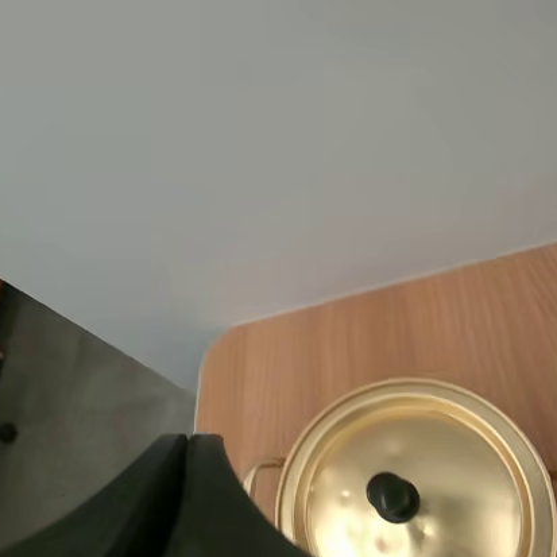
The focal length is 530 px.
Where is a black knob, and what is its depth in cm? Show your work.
Position in the image: (391, 495)
Endpoints: (373, 477), (413, 516)
Size in the image = √((413 − 373)² + (516 − 477)²) = 56 px
Physical size ≈ 3.1 cm
Distance = focal length × physical size ÷ size in the image = 530 × 3.1 ÷ 56 = 29.3 cm
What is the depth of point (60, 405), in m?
1.816
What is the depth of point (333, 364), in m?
0.483
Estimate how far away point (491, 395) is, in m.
0.396
